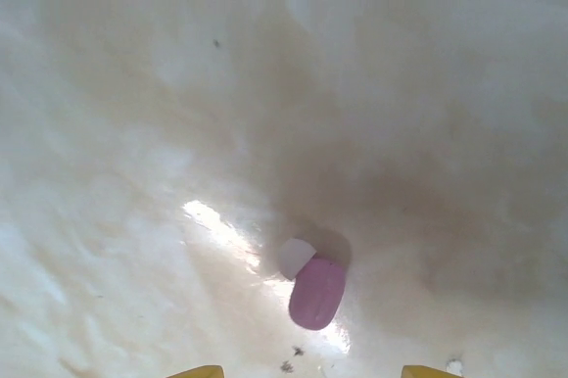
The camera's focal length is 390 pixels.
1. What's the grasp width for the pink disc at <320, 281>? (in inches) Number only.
0.6
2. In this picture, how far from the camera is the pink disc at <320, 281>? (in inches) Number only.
4.4
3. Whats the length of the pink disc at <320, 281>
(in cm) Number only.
2.1
